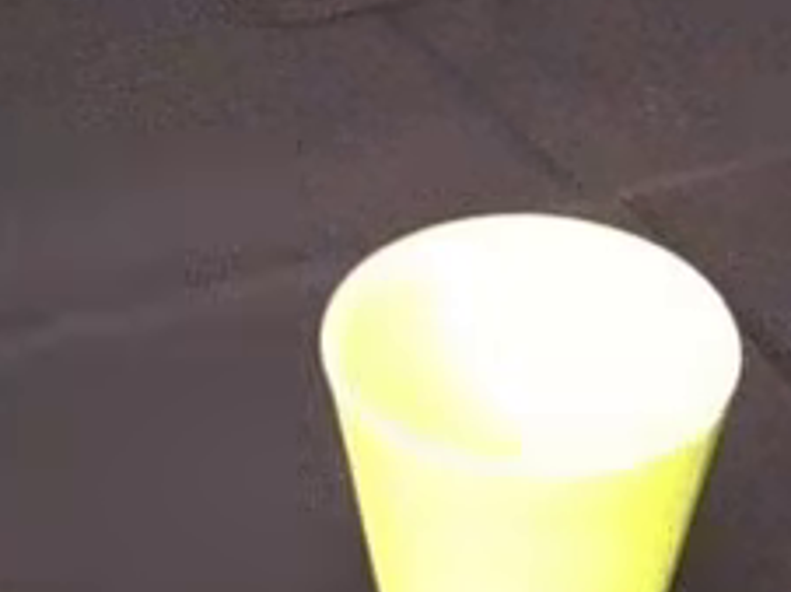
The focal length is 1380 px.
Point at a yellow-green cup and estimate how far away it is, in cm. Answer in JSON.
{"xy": [533, 369], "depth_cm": 24.2}
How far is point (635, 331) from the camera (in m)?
0.232
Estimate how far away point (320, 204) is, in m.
0.388
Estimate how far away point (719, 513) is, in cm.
29.7
